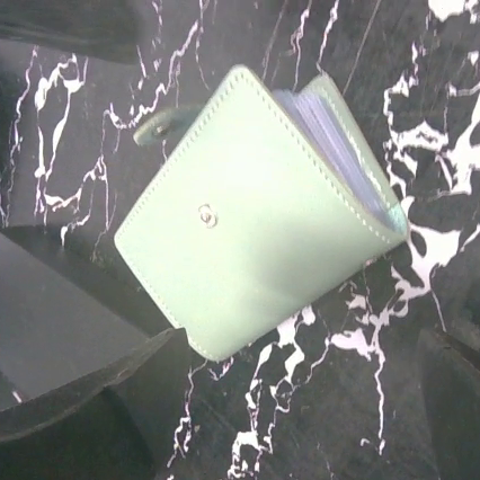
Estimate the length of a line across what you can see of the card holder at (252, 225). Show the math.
Physical size ≈ 11.3 cm
Edge pixels: (134, 273), (359, 130)
Apparent size = √((359 − 134)² + (273 − 130)²) = 267 px
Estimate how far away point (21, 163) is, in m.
0.325
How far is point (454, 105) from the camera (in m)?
0.163
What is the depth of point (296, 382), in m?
0.220
